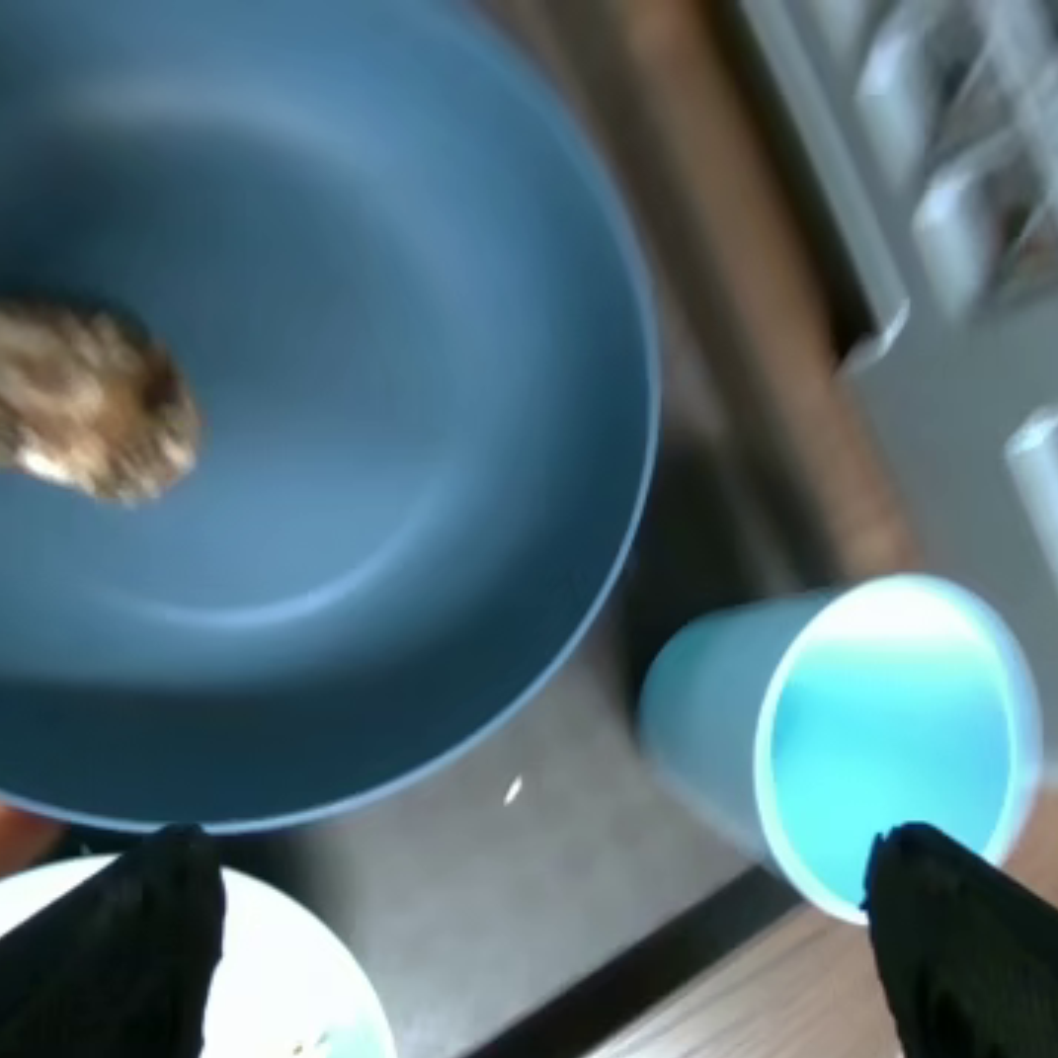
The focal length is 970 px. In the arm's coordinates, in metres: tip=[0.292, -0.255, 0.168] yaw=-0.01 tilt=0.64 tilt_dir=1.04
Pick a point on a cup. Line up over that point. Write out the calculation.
Cup: pixel (837, 709)
Where the gripper would land: (331, 723)
Gap right in the picture ≈ 0.136 m
Gap up in the picture ≈ 0.002 m
Picture right, in the arm's axes = (cos(yaw), sin(yaw)) = (cos(-0.01), sin(-0.01)) = (1.000, -0.010)
Picture up, in the arm's axes = (-sin(yaw), cos(yaw)) = (0.010, 1.000)
Move = gap right · picture right + gap up · picture up = 0.136 · (1.000, -0.010) + 0.002 · (0.010, 1.000) = (0.136, 0.001) m
Goal = tip + move = (0.292, -0.255) + (0.136, 0.001) = (0.428, -0.254) m
Distance to move = √(0.136² + 0.001²) = 0.136 m
Lined up before the move (within 0.02 m)? 0.136 ≥ 0.02, so no
